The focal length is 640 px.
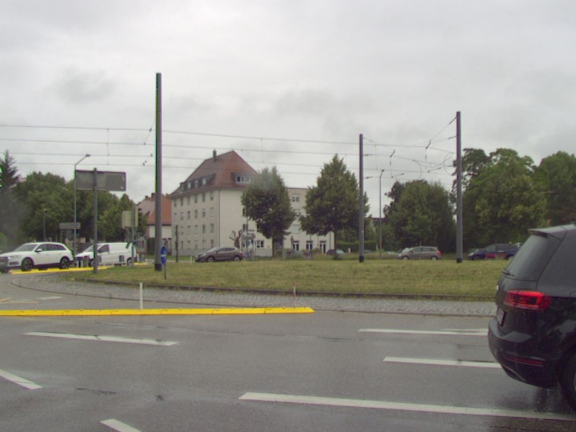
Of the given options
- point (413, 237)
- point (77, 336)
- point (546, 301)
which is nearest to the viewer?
point (546, 301)

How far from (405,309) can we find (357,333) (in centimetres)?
277

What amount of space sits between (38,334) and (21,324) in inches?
58.0

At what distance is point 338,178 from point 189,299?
6065cm

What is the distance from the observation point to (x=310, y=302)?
42.0 ft

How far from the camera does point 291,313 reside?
11882 mm

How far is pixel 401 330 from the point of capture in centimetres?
960

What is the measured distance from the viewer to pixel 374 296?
13.8m

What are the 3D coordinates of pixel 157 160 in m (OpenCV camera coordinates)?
(-5.75, -2.39, 28.13)

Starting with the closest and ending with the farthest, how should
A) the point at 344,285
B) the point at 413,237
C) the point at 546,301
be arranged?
the point at 546,301 < the point at 344,285 < the point at 413,237

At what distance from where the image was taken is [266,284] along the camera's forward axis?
16.2m

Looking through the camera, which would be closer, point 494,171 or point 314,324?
point 314,324

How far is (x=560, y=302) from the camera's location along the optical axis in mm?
4956

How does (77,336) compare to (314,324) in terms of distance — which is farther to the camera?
(314,324)

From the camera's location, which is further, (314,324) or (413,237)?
(413,237)

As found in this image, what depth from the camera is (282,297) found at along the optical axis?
14.1 m

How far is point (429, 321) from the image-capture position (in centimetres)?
1085

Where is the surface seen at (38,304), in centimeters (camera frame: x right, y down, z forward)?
(-564, 194, 1436)

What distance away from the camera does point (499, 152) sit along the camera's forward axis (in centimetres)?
7999

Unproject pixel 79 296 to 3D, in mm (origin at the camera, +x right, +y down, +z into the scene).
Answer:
(-5273, 1998, 16113)

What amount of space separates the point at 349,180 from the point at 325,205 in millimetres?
4970

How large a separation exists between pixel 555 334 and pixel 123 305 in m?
10.6

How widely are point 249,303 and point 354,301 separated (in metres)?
2.21
